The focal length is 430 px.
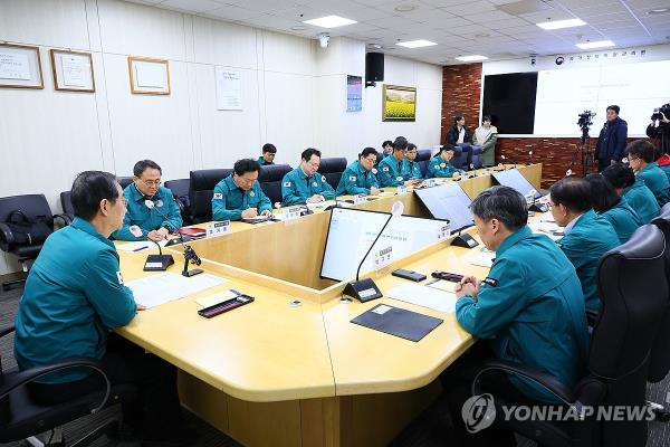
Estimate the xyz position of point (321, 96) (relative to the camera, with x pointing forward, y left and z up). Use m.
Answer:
(6.75, 0.22, 2.00)

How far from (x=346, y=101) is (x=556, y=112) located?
192 inches

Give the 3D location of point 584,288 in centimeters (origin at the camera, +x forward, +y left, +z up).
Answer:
(196, -114, -30)

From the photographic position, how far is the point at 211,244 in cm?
243

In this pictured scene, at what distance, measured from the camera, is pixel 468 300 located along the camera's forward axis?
1.50m

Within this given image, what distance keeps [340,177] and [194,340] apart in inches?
157

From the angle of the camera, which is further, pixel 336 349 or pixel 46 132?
pixel 46 132

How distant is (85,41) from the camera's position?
4168 mm

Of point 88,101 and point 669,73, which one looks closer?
point 88,101

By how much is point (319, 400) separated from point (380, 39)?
6297 millimetres

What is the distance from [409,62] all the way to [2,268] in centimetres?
763

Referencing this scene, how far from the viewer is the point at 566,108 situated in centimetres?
866

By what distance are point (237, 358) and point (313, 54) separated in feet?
20.4

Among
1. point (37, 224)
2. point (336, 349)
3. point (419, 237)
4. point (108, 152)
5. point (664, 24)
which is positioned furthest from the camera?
point (664, 24)

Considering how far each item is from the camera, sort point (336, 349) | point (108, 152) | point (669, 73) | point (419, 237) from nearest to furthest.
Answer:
point (336, 349), point (419, 237), point (108, 152), point (669, 73)

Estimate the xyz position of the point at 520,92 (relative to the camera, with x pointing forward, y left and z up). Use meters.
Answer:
(9.05, -3.93, 2.77)

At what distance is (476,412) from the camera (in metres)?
1.46

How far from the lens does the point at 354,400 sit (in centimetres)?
157

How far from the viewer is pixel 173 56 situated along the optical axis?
16.1 ft

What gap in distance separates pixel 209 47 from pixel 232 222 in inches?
123

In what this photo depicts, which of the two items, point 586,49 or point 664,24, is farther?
point 586,49

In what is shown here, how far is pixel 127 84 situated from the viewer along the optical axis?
4539 millimetres

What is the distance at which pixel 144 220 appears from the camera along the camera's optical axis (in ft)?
10.1
